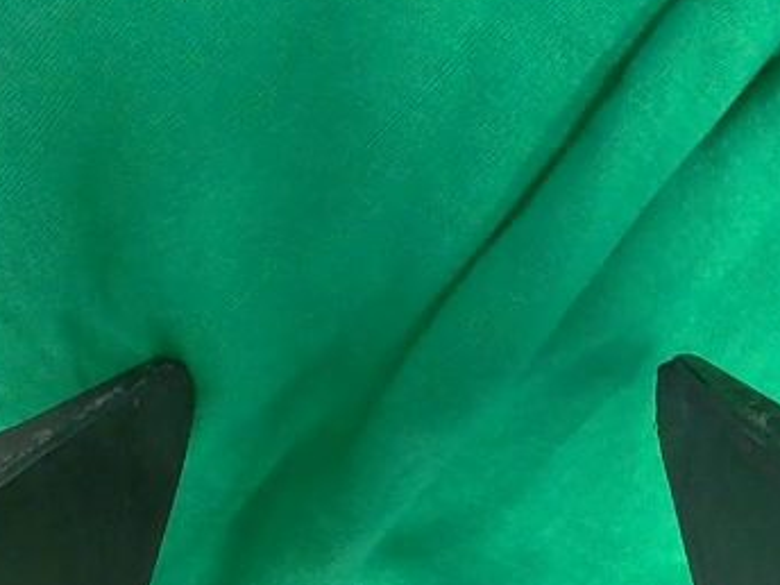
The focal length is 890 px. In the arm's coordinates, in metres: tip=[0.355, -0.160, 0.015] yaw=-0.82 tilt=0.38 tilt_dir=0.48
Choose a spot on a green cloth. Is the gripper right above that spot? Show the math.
Green cloth: pixel (431, 73)
Where the gripper would land: (411, 365)
Offset right in the image: about 0.005 m
Offset up in the image: about 0.050 m
Image right, in the arm's axes = (cos(yaw), sin(yaw)) = (cos(-0.82), sin(-0.82)) = (0.682, -0.731)
Image up, in the arm's axes = (-sin(yaw), cos(yaw)) = (0.731, 0.682)
Move = offset right * image right + offset up * image up = 0.005 * (0.682, -0.731) + 0.050 * (0.731, 0.682) = (0.040, 0.030) m
Goal = tip + move = (0.355, -0.160) + (0.040, 0.030) = (0.395, -0.130) m
Length of the move = sqrt(0.040^2 + 0.030^2) = 0.050 m
Lined up (within 0.02 m)? 0.050 >= 0.02, so no
